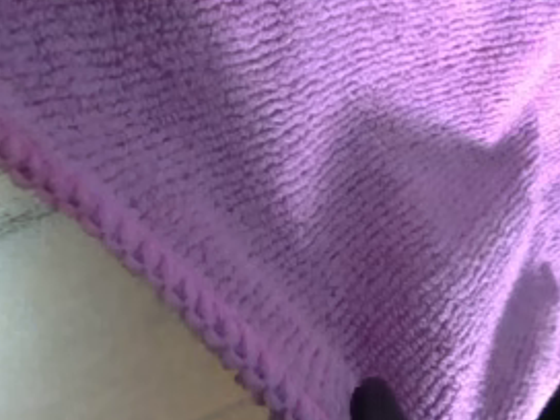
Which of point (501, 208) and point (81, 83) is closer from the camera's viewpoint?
point (81, 83)

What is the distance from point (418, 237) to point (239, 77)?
0.187 ft

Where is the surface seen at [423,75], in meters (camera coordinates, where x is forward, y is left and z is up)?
(0.140, -0.031, 0.029)

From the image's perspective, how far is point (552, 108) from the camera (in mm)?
178

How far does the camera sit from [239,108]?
11.5cm

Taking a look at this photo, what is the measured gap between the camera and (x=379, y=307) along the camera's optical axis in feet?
0.460

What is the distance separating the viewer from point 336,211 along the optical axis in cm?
13.3

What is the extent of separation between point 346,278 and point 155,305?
1.52 inches

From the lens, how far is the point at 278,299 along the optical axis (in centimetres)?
12.2

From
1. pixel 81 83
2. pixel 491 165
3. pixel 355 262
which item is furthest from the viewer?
pixel 491 165

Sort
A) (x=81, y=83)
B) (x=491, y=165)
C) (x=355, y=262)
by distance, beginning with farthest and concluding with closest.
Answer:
(x=491, y=165) > (x=355, y=262) > (x=81, y=83)

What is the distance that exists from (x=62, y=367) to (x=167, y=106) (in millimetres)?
56

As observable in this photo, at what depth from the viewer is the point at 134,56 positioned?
10.2 centimetres

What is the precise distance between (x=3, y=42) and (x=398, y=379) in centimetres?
10.1

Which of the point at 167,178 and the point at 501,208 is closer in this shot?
the point at 167,178

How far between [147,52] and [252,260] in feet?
0.131

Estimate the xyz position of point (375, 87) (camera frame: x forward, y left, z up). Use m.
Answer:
(0.134, -0.020, 0.025)

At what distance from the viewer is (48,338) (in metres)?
0.125

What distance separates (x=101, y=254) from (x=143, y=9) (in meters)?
0.046

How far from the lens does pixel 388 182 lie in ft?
0.462

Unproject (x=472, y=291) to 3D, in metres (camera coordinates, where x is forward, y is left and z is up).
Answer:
(0.156, -0.046, -0.019)

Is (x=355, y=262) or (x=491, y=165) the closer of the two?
(x=355, y=262)

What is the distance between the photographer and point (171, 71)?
10.5 cm
